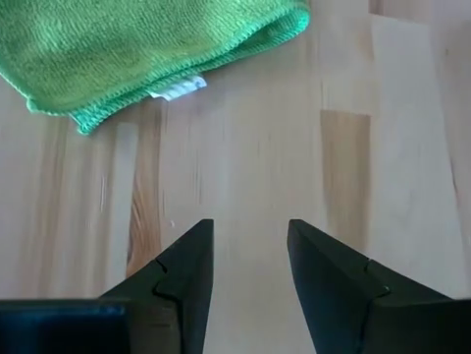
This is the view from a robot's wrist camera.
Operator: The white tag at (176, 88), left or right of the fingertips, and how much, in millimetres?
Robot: Left: 34 mm
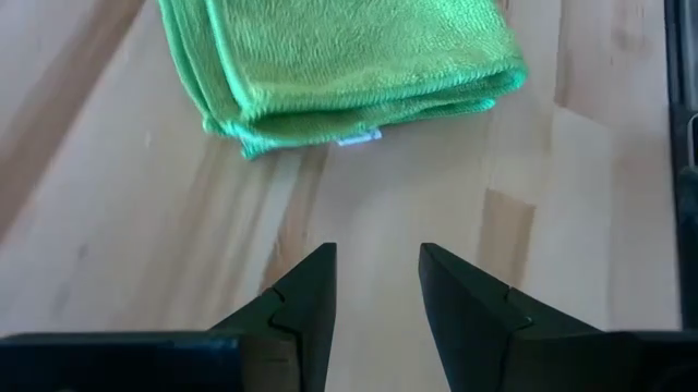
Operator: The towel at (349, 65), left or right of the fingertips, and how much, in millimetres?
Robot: Left: 11 mm
